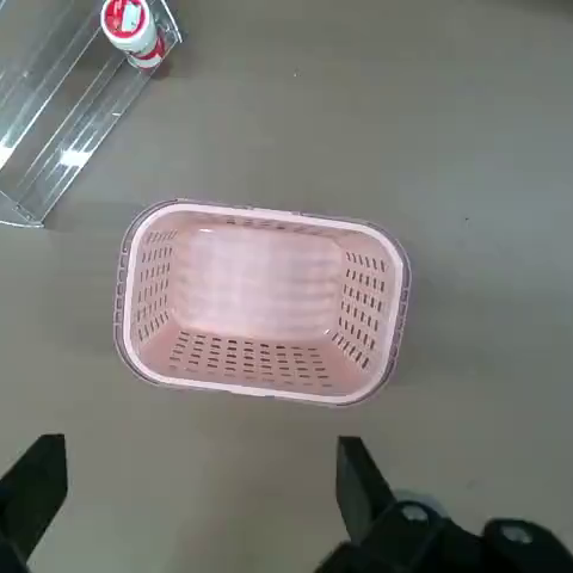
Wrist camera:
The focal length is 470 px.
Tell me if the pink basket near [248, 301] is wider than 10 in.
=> No
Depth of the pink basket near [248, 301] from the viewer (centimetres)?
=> 65.2 cm
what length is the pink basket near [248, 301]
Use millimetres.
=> 298 mm
